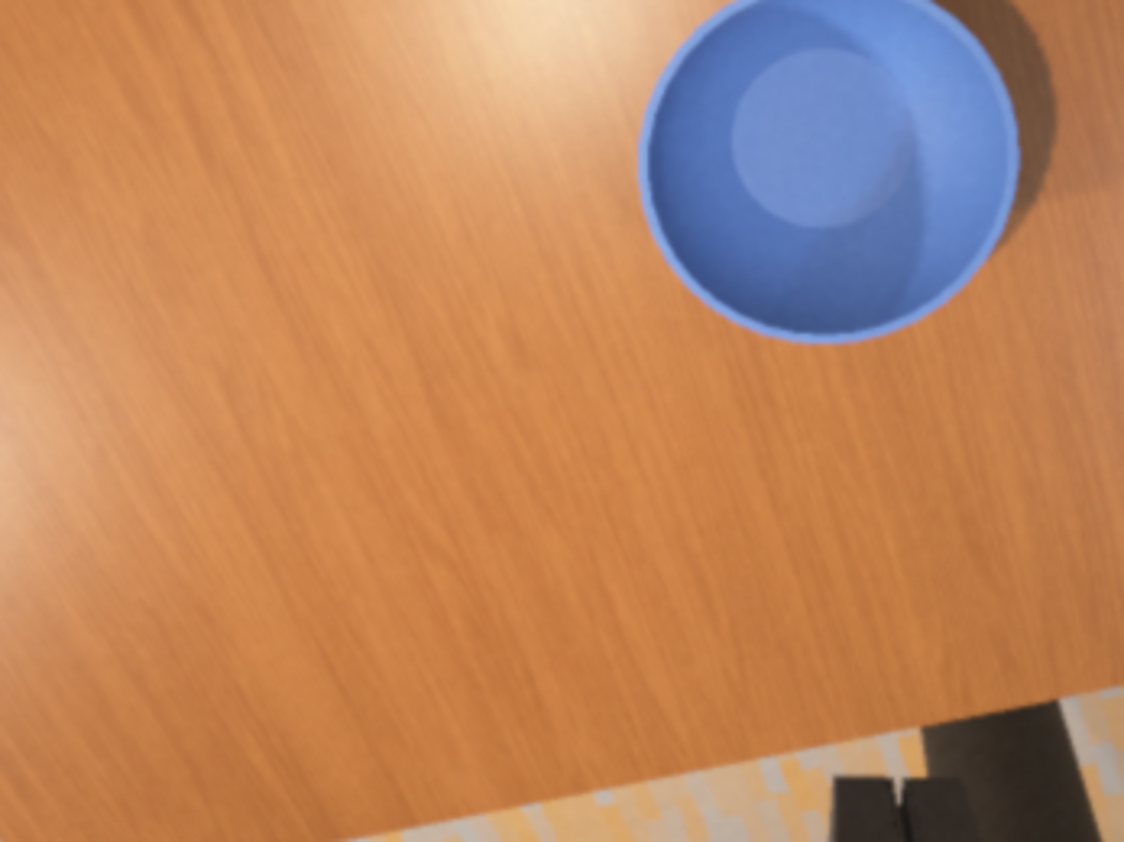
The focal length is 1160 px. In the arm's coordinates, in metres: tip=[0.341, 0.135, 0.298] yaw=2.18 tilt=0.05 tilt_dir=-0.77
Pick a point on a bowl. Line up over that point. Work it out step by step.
Bowl: pixel (827, 160)
Going straight down, the gripper lands at: (829, 196)
Offset right in the picture ≈ -0.002 m
Offset up in the picture ≈ 0.013 m
Picture right, in the arm's axes = (cos(yaw), sin(yaw)) = (cos(2.18), sin(2.18)) = (-0.572, 0.820)
Picture up, in the arm's axes = (-sin(yaw), cos(yaw)) = (-0.820, -0.572)
Move = offset right * picture right + offset up * picture up = -0.002 * (-0.572, 0.820) + 0.013 * (-0.820, -0.572) = (-0.010, -0.009) m
New position = tip + move = (0.341, 0.135) + (-0.010, -0.009) = (0.331, 0.126) m
Length of the move = sqrt((-0.010)^2 + (-0.009)^2) = 0.013 m
Already lined up (within 0.02 m)? 0.013 < 0.02, so yes
